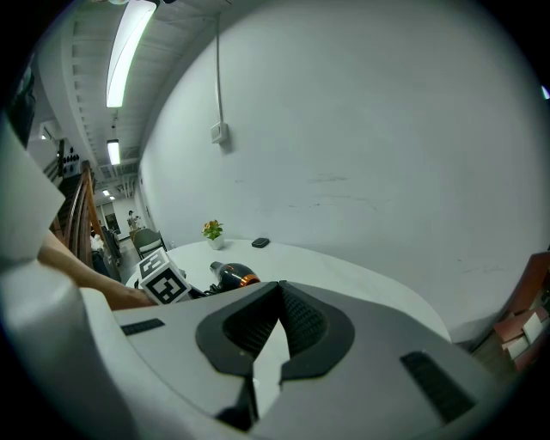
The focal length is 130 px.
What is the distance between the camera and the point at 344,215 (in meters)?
0.42

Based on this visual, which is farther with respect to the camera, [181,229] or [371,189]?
[181,229]

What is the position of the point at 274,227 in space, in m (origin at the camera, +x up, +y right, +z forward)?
(-0.036, -0.008, 0.587)

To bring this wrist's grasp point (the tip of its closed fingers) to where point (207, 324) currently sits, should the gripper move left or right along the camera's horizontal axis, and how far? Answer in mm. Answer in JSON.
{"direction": "left", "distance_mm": 27}

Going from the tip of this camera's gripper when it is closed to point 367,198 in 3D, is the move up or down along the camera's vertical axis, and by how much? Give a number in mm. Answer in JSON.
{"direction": "up", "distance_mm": 118}

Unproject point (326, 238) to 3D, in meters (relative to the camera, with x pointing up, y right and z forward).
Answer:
(-0.073, 0.190, 0.477)

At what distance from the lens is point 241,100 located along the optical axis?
1.521ft

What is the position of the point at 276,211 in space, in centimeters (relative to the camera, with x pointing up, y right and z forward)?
(3.3, 0.0, 55.7)

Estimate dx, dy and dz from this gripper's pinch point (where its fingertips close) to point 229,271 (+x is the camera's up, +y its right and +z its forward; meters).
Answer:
(-0.077, -0.110, 0.197)

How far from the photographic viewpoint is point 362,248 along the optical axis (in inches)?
16.30

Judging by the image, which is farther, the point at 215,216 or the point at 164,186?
the point at 164,186

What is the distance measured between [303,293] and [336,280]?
1.027 feet

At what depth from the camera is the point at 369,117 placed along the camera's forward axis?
0.28m

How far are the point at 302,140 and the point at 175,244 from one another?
6.845 feet

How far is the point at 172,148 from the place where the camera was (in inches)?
35.84

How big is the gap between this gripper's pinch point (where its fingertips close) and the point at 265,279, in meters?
0.32

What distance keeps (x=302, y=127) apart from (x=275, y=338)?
59.8 cm

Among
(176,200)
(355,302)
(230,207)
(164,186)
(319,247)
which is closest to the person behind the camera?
(355,302)

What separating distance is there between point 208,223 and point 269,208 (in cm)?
33.2

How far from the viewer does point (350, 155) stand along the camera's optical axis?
13.83 inches

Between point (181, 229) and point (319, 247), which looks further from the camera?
point (181, 229)

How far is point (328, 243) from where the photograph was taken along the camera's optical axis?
476 mm

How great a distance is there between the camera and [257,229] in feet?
2.12

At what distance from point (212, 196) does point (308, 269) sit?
688 millimetres

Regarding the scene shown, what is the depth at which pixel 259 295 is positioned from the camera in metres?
0.08

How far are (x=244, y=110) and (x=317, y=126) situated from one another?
1.150 feet

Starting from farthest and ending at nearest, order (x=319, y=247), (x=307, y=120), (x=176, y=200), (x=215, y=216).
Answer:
(x=176, y=200), (x=215, y=216), (x=319, y=247), (x=307, y=120)
